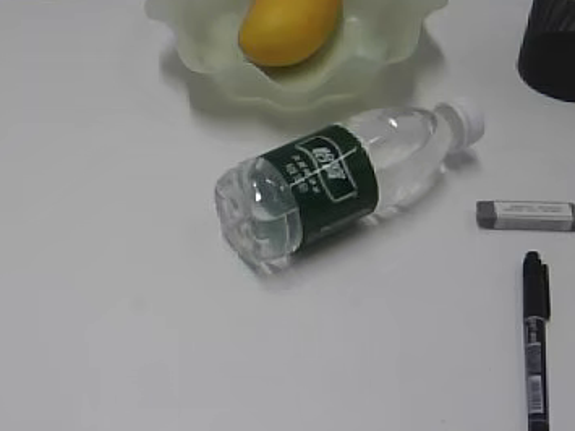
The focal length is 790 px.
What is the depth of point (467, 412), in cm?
39.6
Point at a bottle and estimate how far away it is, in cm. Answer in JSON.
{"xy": [371, 162], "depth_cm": 44.9}
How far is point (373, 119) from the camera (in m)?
0.470
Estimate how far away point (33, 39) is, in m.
0.636
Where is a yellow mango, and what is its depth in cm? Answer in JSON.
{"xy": [297, 4], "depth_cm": 56.0}
